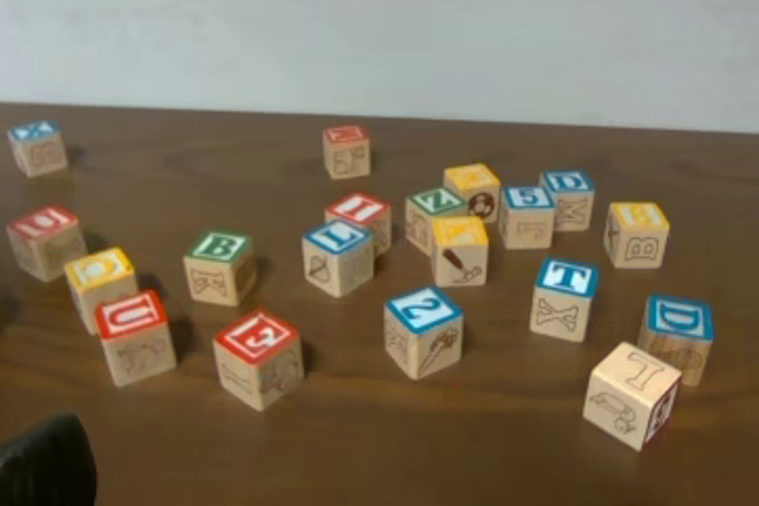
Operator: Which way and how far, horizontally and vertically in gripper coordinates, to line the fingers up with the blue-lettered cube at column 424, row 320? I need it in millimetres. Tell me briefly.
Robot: Shift 2 mm left and 107 mm down.
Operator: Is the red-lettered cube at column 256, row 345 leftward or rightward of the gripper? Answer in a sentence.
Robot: Relative to the gripper, the red-lettered cube at column 256, row 345 is on the left.
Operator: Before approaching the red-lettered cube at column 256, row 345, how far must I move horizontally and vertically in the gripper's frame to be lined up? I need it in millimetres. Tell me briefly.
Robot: Go 79 mm left and 109 mm down.
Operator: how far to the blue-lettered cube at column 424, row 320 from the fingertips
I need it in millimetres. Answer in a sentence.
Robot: The blue-lettered cube at column 424, row 320 sits 236 mm from the gripper's fingertips.
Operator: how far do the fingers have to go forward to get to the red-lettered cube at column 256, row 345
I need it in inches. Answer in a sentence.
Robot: Only counting the approach direction, the red-lettered cube at column 256, row 345 is forward of the fingertip plane by 7.5 in.
